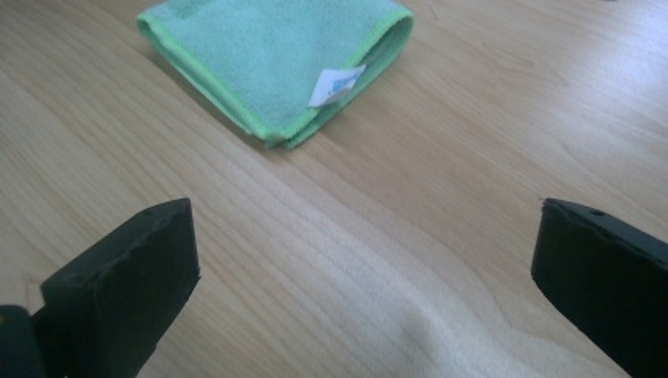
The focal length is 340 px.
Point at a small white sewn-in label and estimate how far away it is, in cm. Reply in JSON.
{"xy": [337, 81], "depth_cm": 18.1}
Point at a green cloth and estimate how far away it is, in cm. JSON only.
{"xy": [251, 49], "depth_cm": 20.1}
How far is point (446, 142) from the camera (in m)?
0.194
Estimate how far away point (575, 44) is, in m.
0.238
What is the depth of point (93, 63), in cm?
21.8
